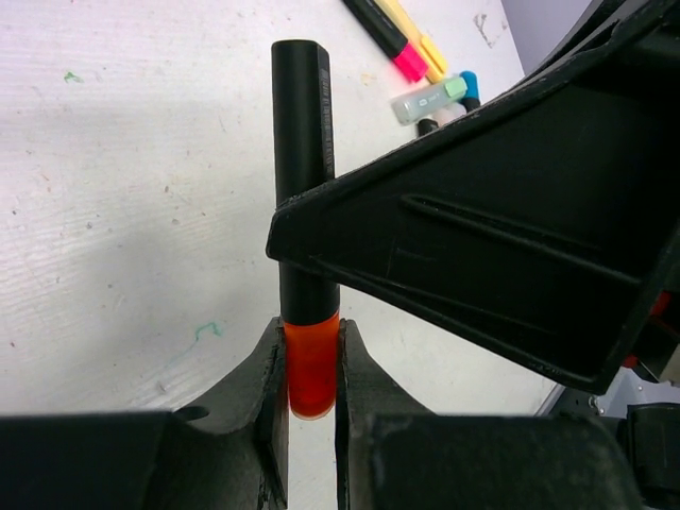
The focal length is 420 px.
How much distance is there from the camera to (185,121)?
242 millimetres

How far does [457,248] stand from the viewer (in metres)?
0.089

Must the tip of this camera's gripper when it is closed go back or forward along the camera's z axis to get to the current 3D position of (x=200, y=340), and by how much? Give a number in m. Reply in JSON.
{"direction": "forward", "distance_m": 0.077}

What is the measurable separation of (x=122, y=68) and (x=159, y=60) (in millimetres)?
23

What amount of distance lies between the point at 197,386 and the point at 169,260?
0.225 feet

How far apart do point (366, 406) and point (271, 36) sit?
294 millimetres

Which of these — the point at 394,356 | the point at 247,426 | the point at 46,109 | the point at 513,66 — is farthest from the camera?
the point at 513,66

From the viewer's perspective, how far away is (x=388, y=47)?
0.371 meters

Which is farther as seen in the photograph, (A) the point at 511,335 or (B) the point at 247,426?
(A) the point at 511,335

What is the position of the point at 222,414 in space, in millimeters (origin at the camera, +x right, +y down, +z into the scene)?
(-21, 27, 71)

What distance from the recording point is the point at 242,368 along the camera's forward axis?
0.098m

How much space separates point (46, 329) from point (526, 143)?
0.670 ft

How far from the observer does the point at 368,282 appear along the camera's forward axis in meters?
0.096

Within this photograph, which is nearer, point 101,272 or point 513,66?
point 101,272

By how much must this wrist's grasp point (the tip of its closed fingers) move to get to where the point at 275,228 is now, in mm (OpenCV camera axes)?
(-9, -31, -48)

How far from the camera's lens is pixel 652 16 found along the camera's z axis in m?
0.066

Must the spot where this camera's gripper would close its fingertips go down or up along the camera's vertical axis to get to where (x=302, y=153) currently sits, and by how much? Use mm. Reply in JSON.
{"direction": "up", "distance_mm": 52}

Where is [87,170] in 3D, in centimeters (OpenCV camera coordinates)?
(-12.9, -4.4, 20.4)

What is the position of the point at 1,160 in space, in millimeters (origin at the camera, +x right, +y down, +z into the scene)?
(-154, -43, 182)

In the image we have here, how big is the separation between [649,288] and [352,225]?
59 mm

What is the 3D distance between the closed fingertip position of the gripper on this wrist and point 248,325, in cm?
11.1

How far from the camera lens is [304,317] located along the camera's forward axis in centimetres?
11.7

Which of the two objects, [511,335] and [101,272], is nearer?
[511,335]

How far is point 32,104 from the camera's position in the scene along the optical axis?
0.635ft

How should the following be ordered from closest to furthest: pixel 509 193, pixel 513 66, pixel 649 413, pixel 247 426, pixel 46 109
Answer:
pixel 247 426 < pixel 509 193 < pixel 46 109 < pixel 649 413 < pixel 513 66

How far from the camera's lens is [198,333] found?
0.739 ft

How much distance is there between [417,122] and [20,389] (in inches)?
13.87
